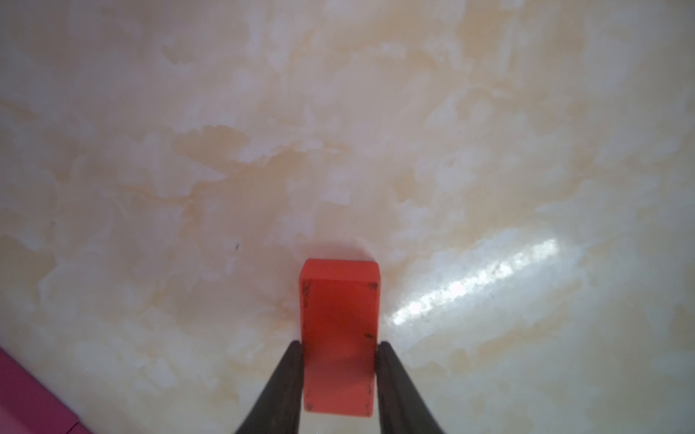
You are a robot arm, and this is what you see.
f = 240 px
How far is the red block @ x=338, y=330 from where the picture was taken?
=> Close to 9 centimetres.
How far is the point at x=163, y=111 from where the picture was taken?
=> Close to 9 centimetres.
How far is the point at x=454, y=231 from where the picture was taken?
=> Close to 9 centimetres.
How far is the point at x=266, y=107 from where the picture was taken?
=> Close to 8 centimetres.
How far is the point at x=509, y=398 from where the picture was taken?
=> Close to 11 centimetres.
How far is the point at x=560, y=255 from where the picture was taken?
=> Close to 9 centimetres.
